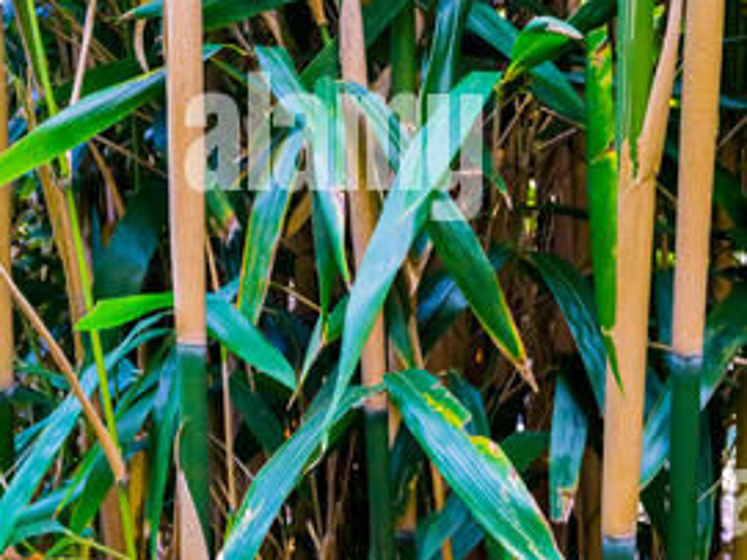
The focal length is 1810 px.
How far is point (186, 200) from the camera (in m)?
1.219
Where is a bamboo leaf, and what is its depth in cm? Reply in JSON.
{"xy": [481, 478], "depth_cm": 116.3}
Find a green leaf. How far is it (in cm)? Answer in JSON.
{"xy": [409, 211], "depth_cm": 115.0}
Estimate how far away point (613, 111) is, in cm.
119.8
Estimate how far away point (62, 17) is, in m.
1.596
